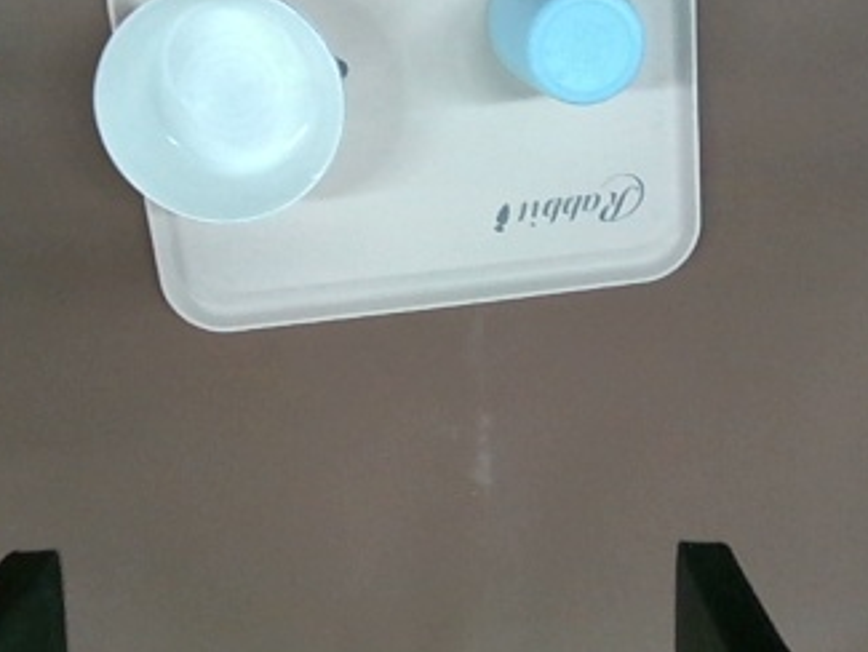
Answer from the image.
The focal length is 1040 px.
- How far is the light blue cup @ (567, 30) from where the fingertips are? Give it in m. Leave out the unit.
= 0.342
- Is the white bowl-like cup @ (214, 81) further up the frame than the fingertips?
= yes
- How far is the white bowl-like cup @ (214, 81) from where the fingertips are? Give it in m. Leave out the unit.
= 0.404
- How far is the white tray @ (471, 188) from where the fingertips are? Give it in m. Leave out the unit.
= 0.423
